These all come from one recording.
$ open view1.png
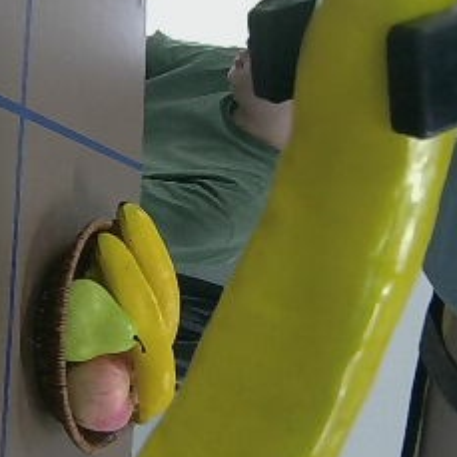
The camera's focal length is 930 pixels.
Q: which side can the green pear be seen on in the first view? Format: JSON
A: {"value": "left"}
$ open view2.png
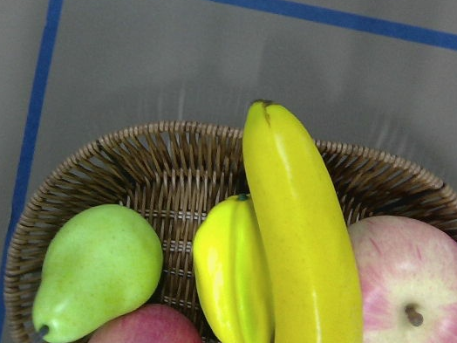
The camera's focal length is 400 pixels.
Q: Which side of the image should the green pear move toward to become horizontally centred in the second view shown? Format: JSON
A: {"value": "right"}
